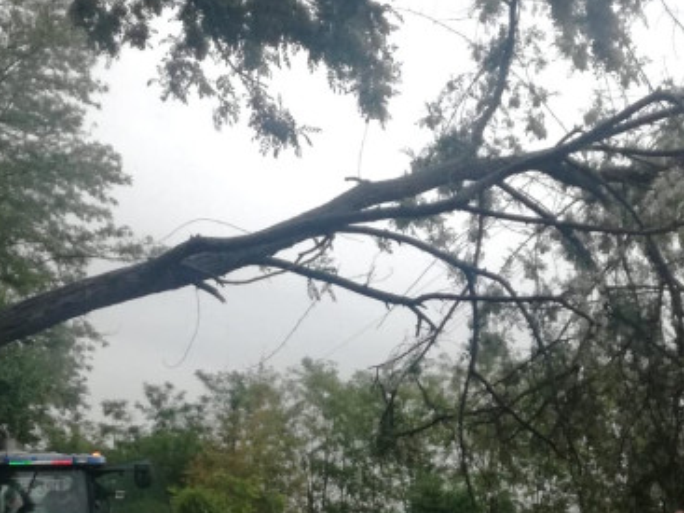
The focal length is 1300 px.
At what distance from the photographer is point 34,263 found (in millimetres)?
27037

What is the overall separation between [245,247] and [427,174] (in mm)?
1335

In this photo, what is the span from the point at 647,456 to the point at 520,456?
102 cm

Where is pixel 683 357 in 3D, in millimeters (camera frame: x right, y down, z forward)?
(2234, 656, 8383)

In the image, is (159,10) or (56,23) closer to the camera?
(159,10)

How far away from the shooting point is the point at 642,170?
29.2 feet

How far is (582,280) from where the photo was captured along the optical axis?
8.85 m

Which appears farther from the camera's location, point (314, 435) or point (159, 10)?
point (314, 435)

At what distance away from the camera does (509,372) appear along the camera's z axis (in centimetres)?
927

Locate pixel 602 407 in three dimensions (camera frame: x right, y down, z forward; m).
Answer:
(1.78, 1.03, 8.76)

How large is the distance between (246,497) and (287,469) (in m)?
7.97

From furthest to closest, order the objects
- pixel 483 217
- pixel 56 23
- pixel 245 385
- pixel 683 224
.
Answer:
pixel 245 385 > pixel 56 23 > pixel 483 217 > pixel 683 224

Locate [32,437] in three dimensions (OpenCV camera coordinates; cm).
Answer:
(-671, 394, 2854)

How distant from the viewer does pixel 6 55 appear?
85.0 feet

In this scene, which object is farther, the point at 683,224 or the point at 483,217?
the point at 483,217

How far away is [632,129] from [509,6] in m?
1.24

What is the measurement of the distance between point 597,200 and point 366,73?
2.08 meters

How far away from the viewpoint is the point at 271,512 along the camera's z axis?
2570 cm

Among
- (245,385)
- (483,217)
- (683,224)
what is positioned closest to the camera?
(683,224)

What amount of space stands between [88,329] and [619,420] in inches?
900

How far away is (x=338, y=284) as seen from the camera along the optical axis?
8853 millimetres

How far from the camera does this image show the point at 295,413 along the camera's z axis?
38876 mm

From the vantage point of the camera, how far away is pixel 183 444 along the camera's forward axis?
3426cm
